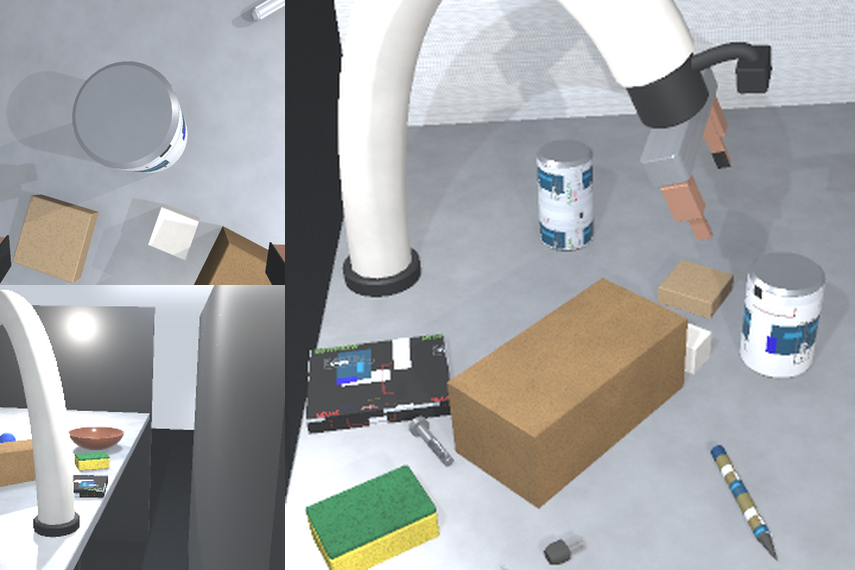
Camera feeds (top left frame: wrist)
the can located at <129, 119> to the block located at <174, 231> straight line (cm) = 11.5
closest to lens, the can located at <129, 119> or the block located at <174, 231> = can
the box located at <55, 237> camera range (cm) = 31.3
